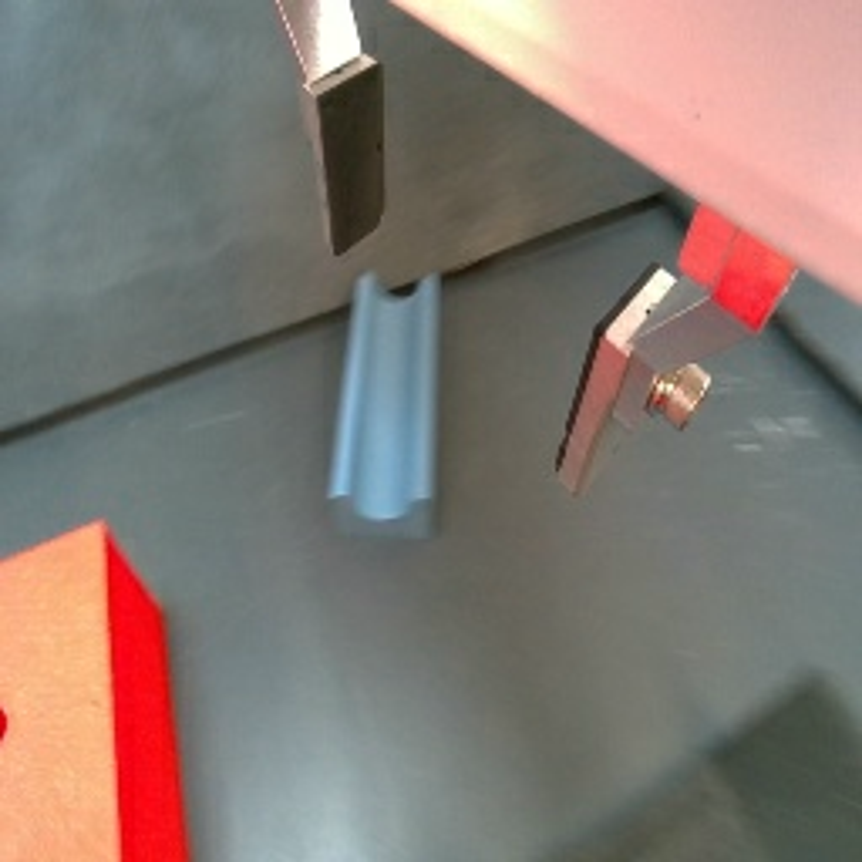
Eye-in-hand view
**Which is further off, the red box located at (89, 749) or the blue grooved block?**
the blue grooved block

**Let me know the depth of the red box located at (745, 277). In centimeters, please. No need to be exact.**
8 centimetres

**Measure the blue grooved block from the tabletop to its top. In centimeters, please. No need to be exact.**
2 centimetres

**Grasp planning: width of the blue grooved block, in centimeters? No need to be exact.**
4 centimetres

